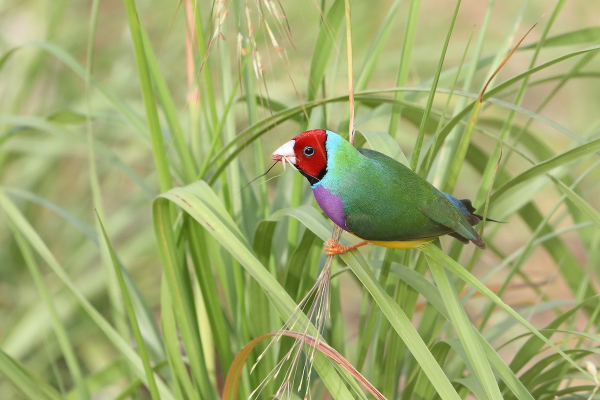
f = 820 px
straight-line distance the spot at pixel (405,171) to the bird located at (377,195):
0.024 m
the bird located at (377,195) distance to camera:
0.403 m
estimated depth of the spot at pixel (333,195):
0.406 m
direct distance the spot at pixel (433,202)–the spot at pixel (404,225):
0.022 m
